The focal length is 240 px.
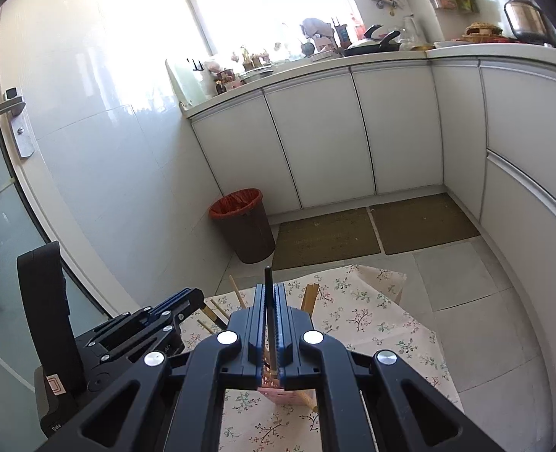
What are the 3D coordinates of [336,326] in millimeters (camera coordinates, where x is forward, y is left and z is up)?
(448, -122, -207)

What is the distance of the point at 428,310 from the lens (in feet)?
2.08

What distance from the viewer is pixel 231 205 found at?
119.5cm

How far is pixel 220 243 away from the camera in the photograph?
3.865 ft

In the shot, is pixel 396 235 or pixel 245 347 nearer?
pixel 245 347

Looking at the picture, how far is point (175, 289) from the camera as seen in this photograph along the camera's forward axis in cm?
80.2

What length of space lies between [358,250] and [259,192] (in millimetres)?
519

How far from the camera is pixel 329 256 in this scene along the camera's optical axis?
1025mm

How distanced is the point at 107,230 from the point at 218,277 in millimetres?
623

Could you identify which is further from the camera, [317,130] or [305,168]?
[305,168]

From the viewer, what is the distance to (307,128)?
101.8 centimetres

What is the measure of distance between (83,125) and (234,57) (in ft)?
4.08

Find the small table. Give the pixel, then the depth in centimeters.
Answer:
[389,326], 40.8 centimeters

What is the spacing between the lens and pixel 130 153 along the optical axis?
0.68m

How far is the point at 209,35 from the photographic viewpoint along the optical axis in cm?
127.4

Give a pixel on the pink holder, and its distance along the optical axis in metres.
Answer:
(279, 396), 0.303 metres

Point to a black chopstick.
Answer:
(269, 287)

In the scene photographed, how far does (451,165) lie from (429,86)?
392mm

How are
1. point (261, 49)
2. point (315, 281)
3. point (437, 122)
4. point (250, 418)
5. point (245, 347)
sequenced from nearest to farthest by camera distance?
point (245, 347) → point (250, 418) → point (315, 281) → point (437, 122) → point (261, 49)

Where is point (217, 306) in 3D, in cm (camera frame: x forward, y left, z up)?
(56.7, 15.4, -20.6)
